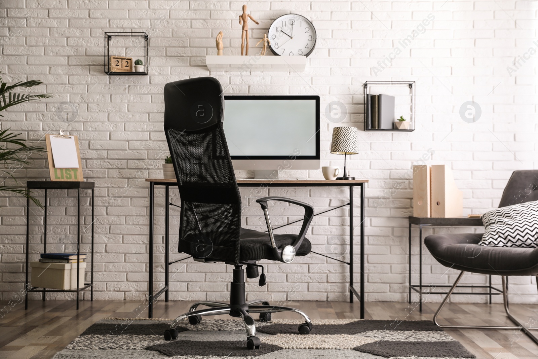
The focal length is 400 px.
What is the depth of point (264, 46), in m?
2.648
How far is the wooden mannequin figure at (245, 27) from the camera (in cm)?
262.5
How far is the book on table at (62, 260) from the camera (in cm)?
249.6
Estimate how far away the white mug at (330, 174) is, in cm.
243.0
